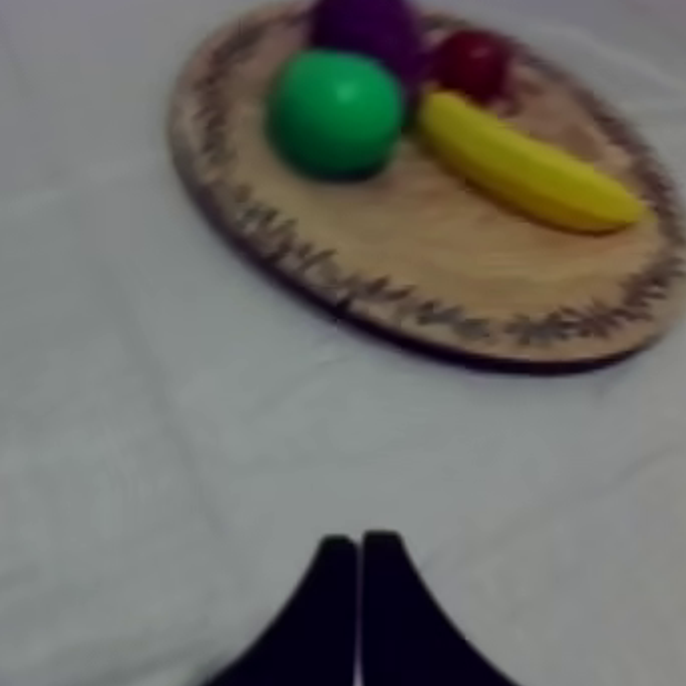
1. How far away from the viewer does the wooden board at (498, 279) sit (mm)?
The depth is 372 millimetres.
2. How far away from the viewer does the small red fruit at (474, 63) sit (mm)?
The depth is 430 millimetres.
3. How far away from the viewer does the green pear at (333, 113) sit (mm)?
The depth is 350 millimetres.
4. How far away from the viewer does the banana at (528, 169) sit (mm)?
The depth is 389 millimetres.
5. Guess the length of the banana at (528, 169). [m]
My estimate is 0.130 metres.
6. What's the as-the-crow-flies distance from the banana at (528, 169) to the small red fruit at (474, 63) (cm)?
Straight line: 9.1 centimetres.
